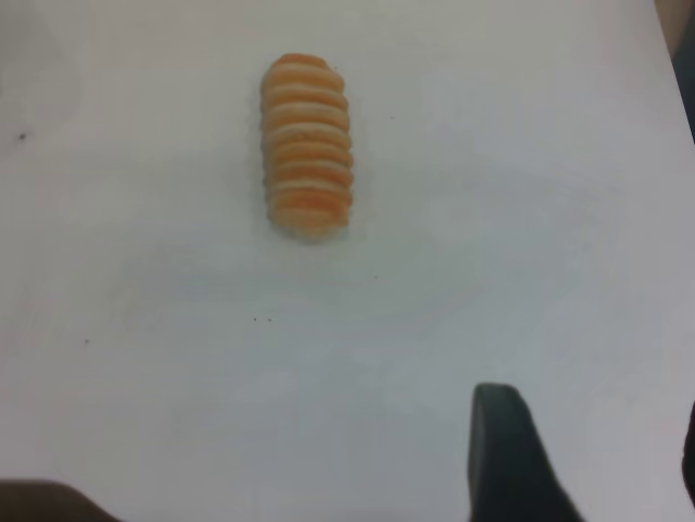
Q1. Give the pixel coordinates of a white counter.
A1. <521, 196>

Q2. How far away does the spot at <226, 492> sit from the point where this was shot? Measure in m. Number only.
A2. 0.396

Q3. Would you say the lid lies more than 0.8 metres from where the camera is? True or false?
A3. no lid in this image

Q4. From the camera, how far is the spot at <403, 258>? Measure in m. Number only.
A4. 0.471

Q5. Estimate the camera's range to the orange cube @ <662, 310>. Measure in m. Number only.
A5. orange cube not found

